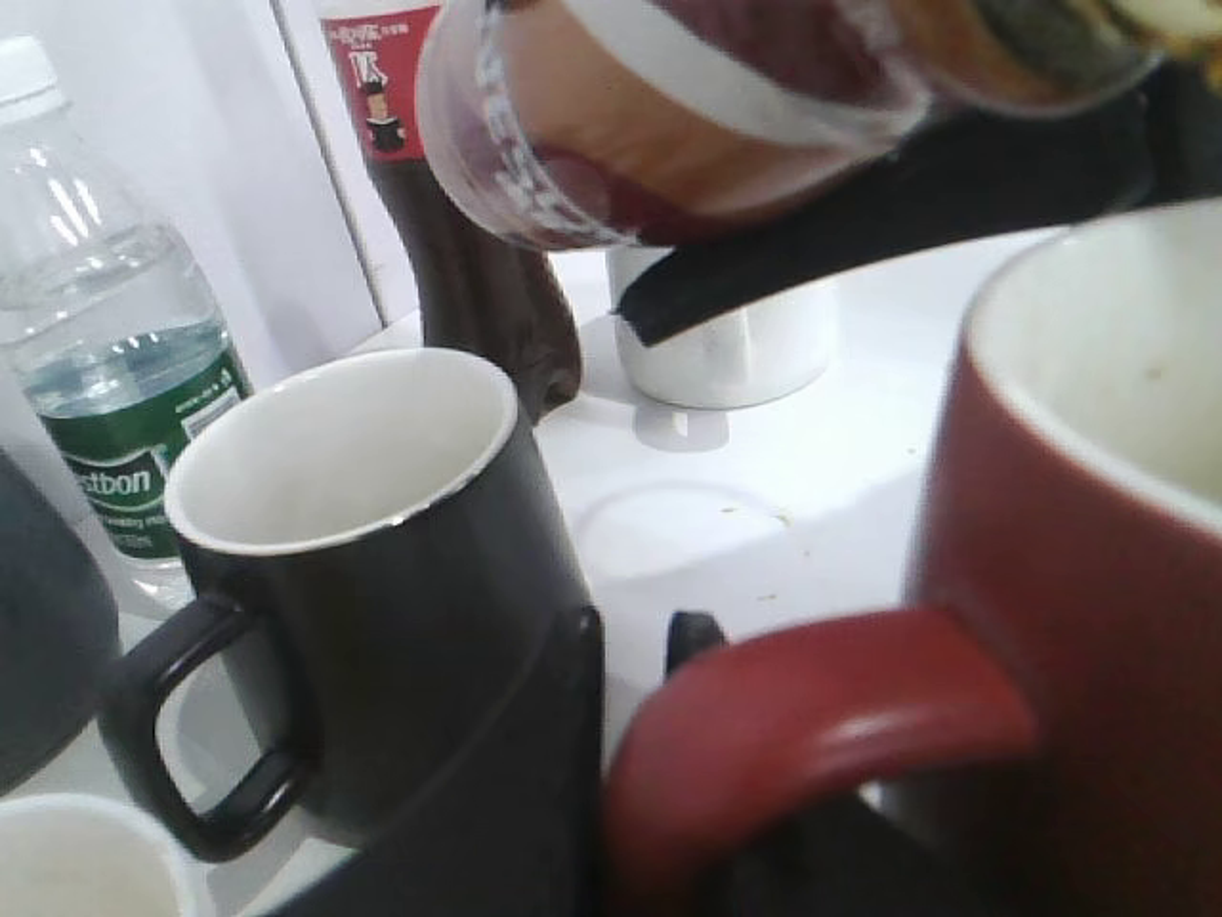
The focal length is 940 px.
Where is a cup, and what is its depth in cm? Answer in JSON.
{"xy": [1033, 711], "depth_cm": 7.0}
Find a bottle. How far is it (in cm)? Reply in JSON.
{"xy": [117, 344], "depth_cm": 23.5}
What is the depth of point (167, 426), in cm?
24.2
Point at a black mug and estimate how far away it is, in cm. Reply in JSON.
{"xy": [325, 587], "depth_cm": 17.2}
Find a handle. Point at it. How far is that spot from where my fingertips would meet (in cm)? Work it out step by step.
Where the fingertips would meet: at (633, 704), depth ≈ 12.0 cm
Handle: at (774, 725), depth ≈ 6.6 cm
Ahead = object depth - fingertip depth = 6.6 - 12.0 = -5.4 cm
Right of the fingertips ≈ 0.9 cm
Down from the fingertips ≈ -1.4 cm
Straight-line distance = sqrt(ahead^2 + right^2 + down^2) = sqrt((-5.4)^2 + 0.9^2 + (-1.4)^2) = 5.7 cm
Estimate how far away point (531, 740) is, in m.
0.086
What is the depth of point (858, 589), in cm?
24.3
